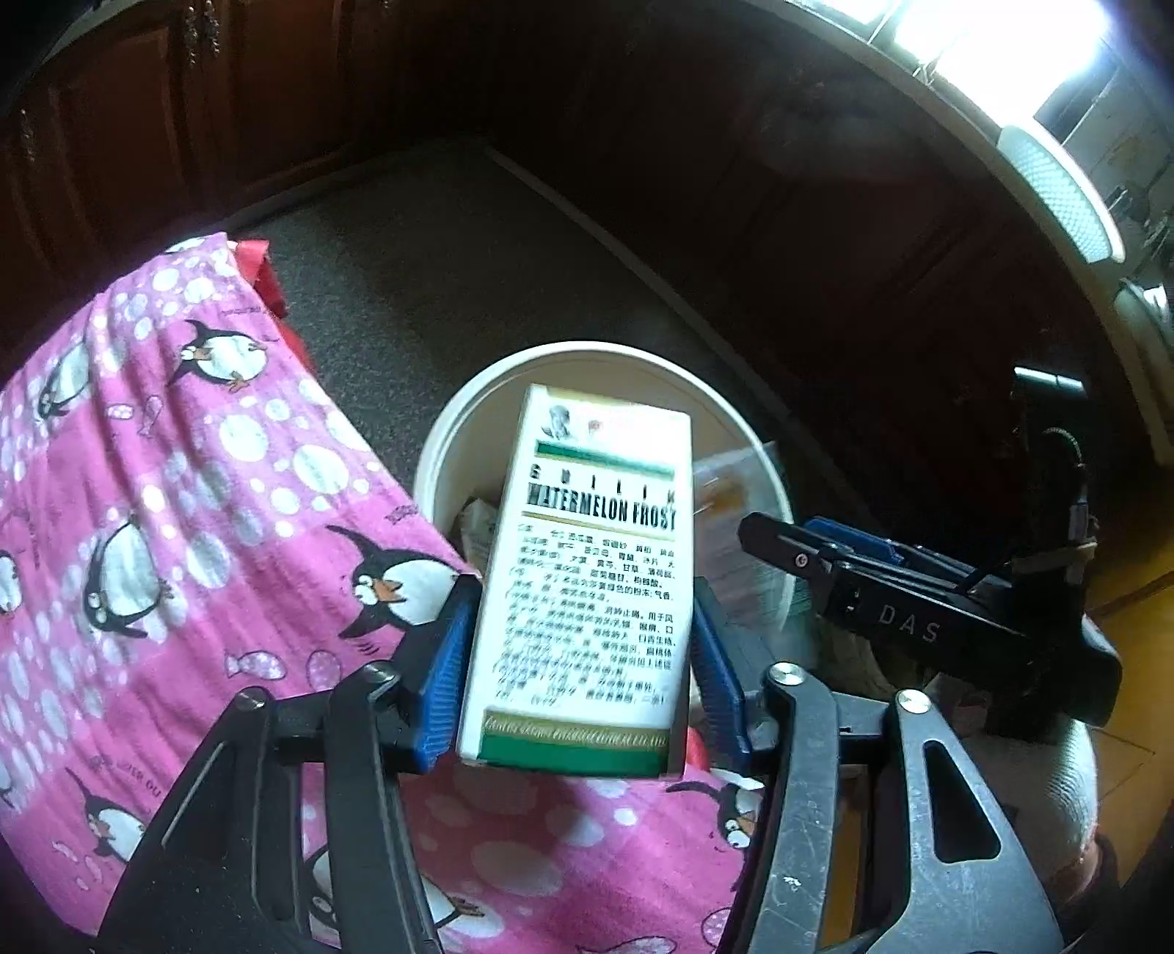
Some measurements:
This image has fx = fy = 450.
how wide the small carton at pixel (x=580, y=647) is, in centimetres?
4.8
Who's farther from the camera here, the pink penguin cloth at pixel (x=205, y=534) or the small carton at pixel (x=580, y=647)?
pink penguin cloth
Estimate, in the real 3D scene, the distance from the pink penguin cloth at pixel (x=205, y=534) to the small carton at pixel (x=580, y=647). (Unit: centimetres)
14.2
